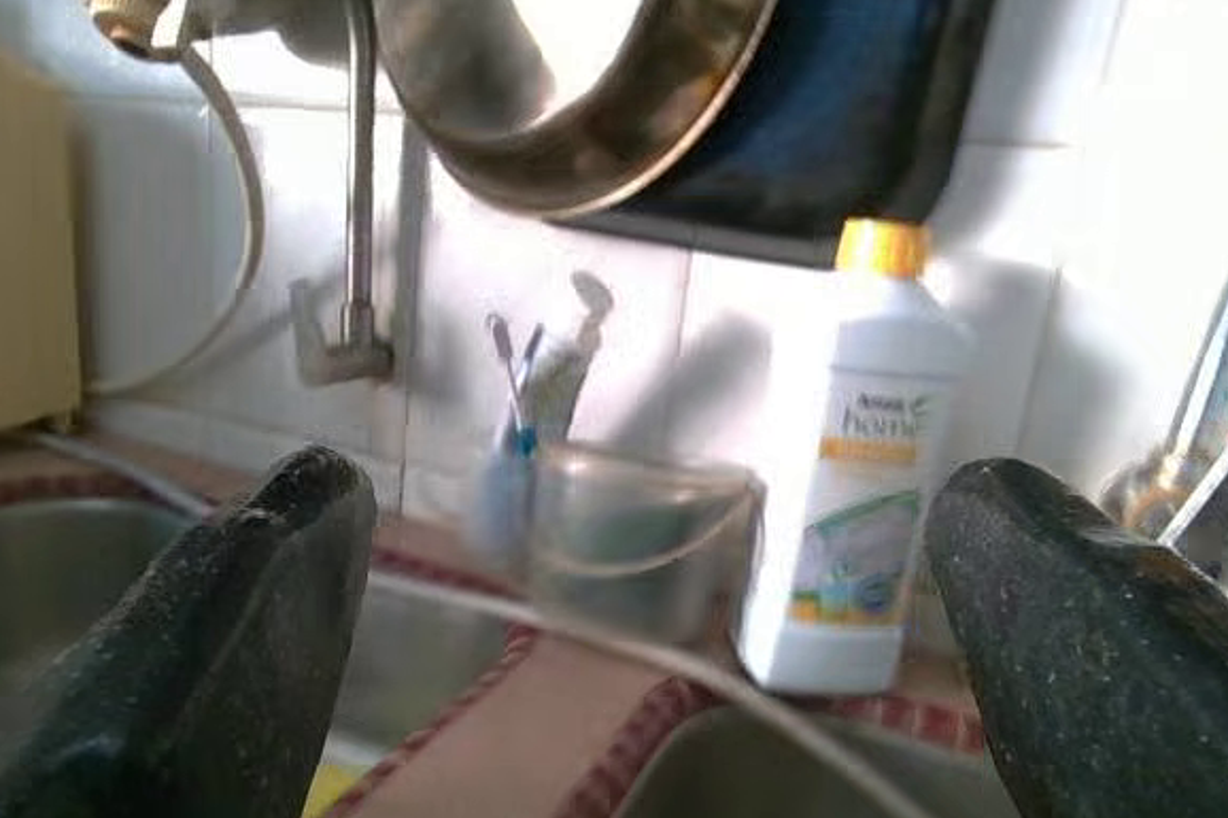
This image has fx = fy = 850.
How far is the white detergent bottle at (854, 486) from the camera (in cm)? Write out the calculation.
Real span ≈ 22.9 cm
Opposite edges: (807, 692), (915, 226)
Apparent span = √((915 − 807)² + (692 − 226)²) = 478 px
Depth = focal length × real span / apparent span = 850 × 22.9 / 478 = 40.7 cm
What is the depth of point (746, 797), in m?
0.429
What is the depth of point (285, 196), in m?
0.614
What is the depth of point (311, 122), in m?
0.595
